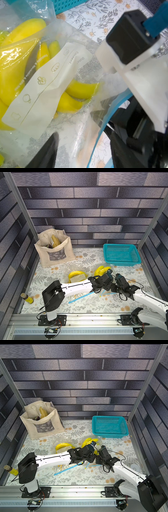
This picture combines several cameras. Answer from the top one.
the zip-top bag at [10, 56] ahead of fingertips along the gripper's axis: 7.2 cm
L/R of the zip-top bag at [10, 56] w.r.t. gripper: left
